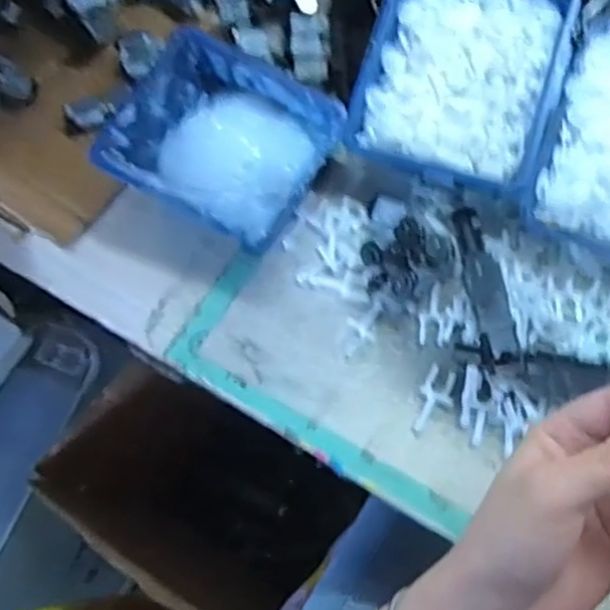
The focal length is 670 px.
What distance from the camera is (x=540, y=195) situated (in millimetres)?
379

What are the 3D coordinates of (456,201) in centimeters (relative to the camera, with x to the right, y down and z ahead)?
(10.5, -6.9, 44.1)

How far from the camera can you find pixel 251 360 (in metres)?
0.45

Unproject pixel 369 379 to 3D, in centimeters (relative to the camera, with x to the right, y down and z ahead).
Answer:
(4.5, 4.7, 42.9)

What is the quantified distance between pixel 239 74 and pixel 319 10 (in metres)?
0.09

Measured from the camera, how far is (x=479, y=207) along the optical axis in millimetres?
435

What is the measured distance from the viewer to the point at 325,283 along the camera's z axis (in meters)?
0.46

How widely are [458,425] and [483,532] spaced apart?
16.1cm

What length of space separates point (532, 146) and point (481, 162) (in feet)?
0.11

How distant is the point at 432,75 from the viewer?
0.42 metres

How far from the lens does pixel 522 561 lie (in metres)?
0.23

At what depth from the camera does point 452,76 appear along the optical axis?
16.50 inches

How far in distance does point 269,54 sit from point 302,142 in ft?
0.32

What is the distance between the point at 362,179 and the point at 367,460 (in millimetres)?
192

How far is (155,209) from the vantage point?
49.8 centimetres

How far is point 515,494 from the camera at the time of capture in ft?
0.77

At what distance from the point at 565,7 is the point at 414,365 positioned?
0.804ft

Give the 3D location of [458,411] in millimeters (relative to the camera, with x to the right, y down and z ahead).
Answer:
(97, 65, 403)
